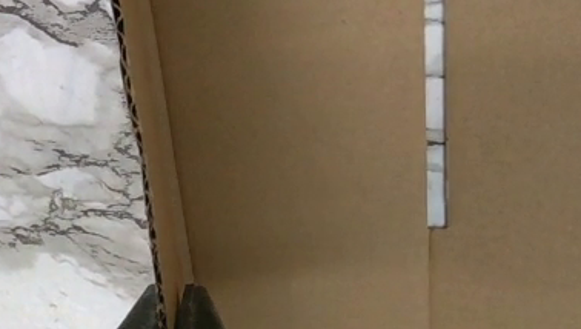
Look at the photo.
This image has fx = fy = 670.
| viewer distance to pixel (76, 180) | 18cm. |
| viewer distance to pixel (240, 255) | 17cm. |
| viewer distance to pixel (481, 179) | 16cm. |
